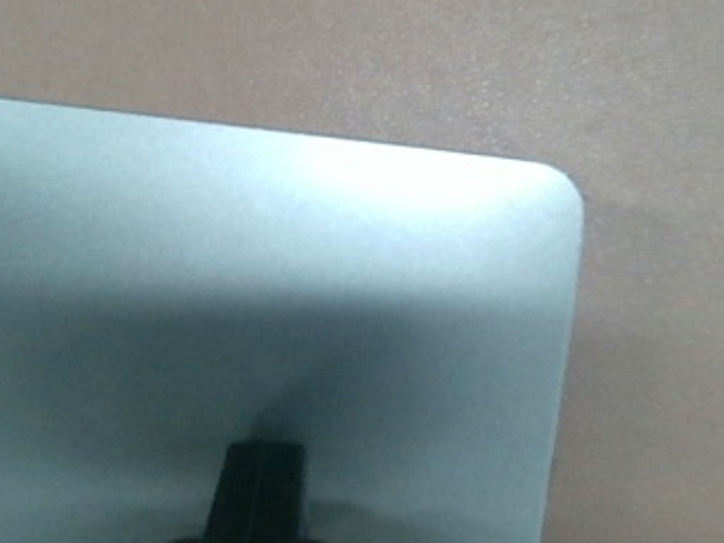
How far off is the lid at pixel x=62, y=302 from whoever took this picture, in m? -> Roughly 0.183 m.
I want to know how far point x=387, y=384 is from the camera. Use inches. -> Roughly 7.1 in.
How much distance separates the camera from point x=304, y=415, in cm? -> Roughly 18.1 cm.
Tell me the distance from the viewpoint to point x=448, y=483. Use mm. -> Roughly 182 mm.
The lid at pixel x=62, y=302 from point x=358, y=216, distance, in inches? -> Roughly 2.7 in.
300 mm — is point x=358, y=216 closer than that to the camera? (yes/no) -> Yes.
